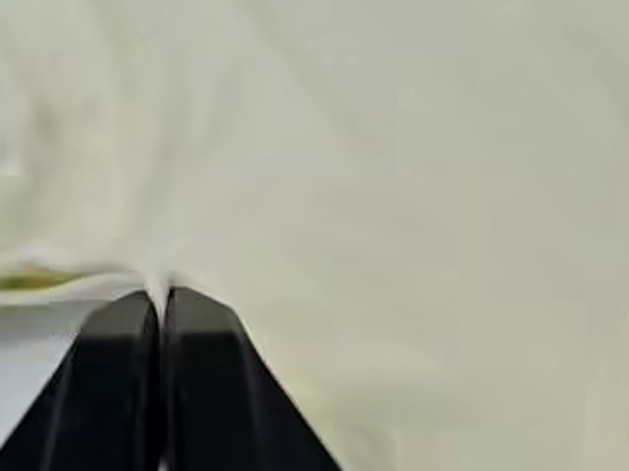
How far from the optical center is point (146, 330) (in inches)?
3.06

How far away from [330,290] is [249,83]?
0.087m

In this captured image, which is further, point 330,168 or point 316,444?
point 330,168

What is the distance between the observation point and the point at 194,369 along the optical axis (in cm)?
7.0

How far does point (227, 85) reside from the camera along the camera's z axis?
229mm

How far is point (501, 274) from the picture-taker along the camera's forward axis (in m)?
0.228

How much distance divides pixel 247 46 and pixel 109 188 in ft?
0.285

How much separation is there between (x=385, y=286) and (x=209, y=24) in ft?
0.405

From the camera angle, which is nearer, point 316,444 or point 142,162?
point 316,444

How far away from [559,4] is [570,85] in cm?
5.1

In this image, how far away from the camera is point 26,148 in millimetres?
185

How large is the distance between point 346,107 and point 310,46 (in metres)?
0.031

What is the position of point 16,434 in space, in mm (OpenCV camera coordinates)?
(-33, 22, 61)

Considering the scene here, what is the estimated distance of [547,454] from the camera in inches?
7.76

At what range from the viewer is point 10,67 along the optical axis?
0.200 m

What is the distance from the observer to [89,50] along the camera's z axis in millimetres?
216

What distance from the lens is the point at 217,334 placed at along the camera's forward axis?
3.02 inches

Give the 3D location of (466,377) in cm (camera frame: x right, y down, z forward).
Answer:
(4.8, 4.7, 20.2)

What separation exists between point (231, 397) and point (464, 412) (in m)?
0.146

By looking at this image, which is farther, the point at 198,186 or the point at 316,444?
the point at 198,186

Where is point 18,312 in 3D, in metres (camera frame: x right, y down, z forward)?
(-0.083, 0.021, 0.156)
